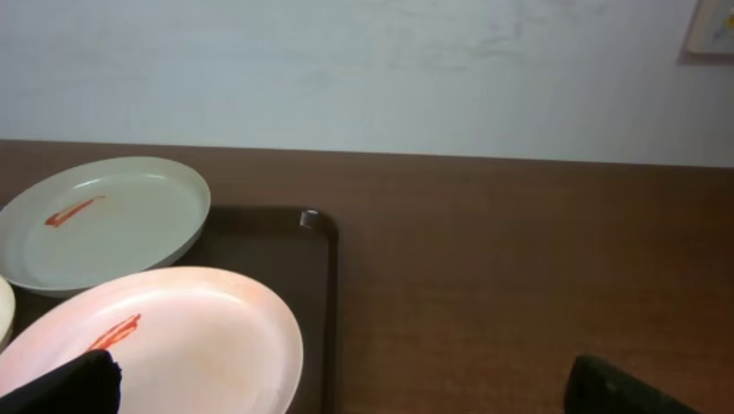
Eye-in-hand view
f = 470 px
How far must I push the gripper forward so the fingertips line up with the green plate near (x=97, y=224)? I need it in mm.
316 mm
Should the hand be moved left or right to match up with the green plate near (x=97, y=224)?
left
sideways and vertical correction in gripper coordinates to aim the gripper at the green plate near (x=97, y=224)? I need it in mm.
left 227 mm, down 127 mm
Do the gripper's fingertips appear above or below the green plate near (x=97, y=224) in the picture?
below
